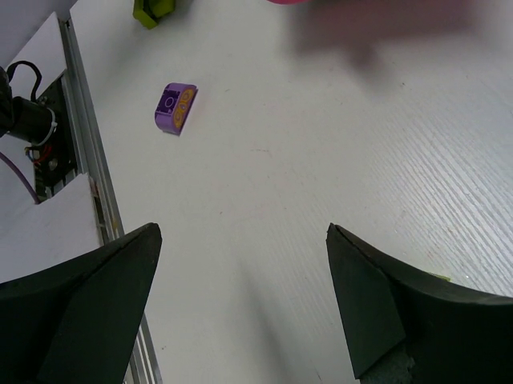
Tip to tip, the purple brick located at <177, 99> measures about 6.1 centimeters.
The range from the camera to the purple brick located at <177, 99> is 36.8 centimeters.
